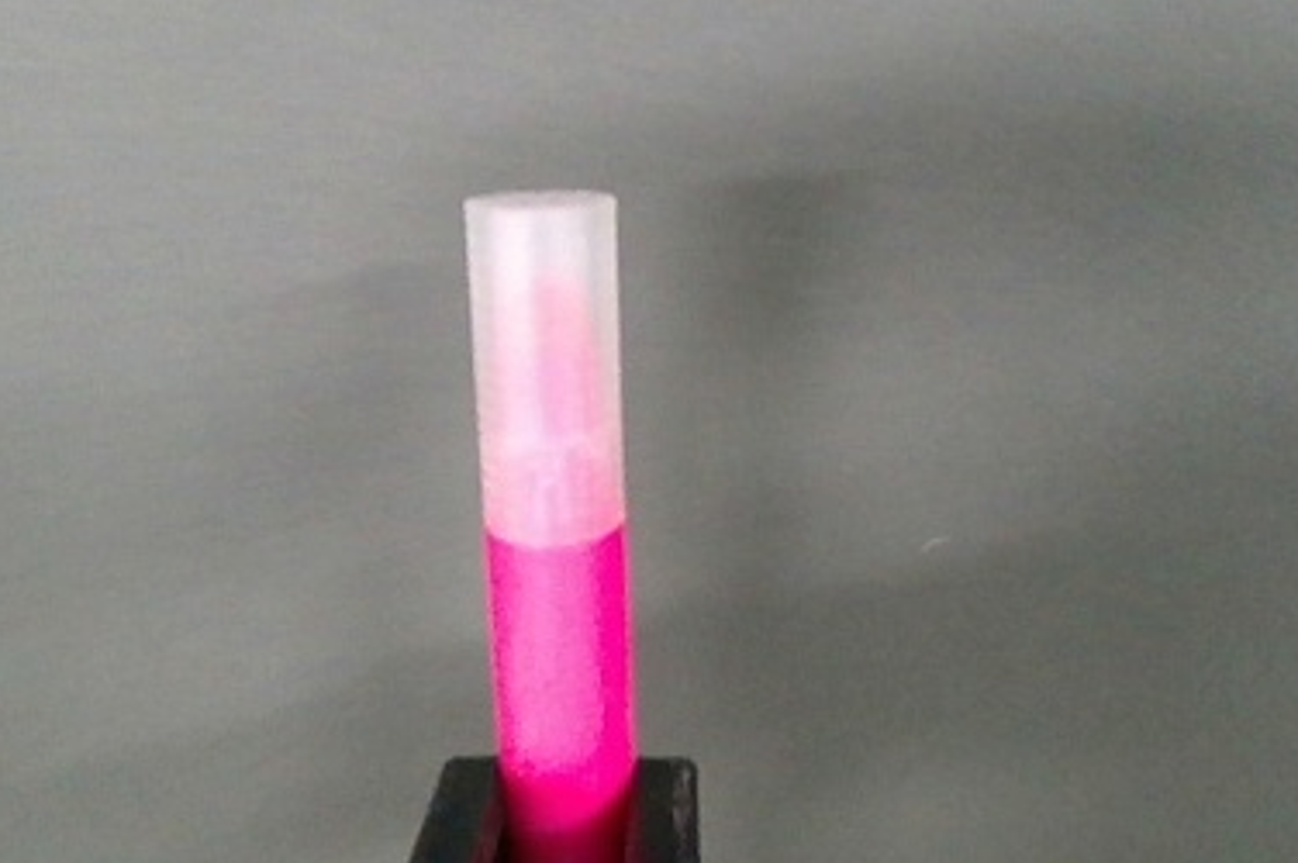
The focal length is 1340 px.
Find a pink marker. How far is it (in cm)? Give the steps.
Position in the image: (543, 246)
Edge pixels: (496, 702), (631, 694)
Size in pixels = √((631 − 496)² + (702 − 694)²) = 135 px
True size ≈ 1.5 cm
Distance from the camera = focal length × true size ÷ size in pixels = 1340 × 1.5 ÷ 135 = 14.9 cm
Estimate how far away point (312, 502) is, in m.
0.204
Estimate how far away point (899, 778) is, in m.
0.221
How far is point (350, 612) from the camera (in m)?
0.210
